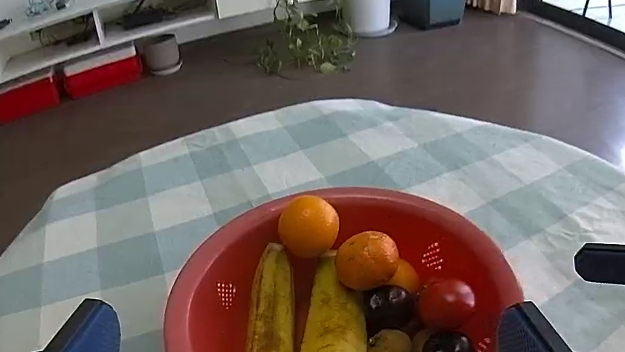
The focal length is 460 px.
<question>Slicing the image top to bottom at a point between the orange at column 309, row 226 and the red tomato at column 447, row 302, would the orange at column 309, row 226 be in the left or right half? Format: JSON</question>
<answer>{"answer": "left"}</answer>
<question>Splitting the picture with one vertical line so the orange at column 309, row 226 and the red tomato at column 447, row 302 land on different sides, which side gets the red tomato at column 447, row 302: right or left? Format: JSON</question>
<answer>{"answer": "right"}</answer>
